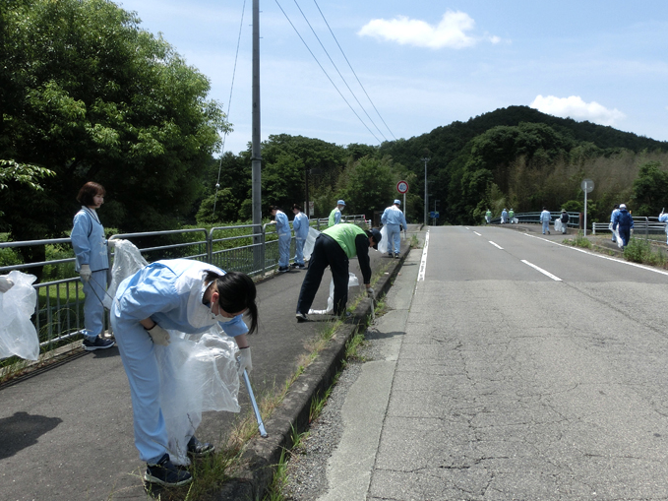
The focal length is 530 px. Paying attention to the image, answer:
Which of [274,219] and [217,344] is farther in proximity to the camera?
[274,219]

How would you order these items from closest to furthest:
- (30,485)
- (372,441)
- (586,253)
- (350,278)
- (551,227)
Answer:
(30,485)
(372,441)
(350,278)
(586,253)
(551,227)

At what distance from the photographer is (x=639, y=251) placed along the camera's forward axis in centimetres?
1561

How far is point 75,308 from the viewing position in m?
6.31

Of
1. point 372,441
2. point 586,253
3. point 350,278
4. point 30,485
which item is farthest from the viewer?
point 586,253

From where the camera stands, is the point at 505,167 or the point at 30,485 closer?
the point at 30,485

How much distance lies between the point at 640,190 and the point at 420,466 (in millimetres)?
42878

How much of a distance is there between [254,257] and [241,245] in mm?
433

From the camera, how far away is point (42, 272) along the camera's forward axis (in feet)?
22.8

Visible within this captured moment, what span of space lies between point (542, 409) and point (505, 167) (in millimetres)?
72180

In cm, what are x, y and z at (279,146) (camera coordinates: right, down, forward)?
(-769, -1485, 7555)

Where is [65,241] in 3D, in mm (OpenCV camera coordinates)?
(-2844, -97, 5687)

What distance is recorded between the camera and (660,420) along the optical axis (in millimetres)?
4043

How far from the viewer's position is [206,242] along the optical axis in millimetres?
9356

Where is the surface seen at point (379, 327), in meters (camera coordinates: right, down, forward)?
(0.65, 1.10, 7.67)

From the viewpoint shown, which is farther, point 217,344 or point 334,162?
point 334,162

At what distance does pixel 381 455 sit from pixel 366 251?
12.5 ft

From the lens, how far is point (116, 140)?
13.1 m

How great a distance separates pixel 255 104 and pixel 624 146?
240 ft

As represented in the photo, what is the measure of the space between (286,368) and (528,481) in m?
2.53

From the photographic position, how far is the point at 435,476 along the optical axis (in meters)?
3.31

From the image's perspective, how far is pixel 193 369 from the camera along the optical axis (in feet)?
9.61

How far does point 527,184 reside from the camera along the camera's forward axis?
61279mm
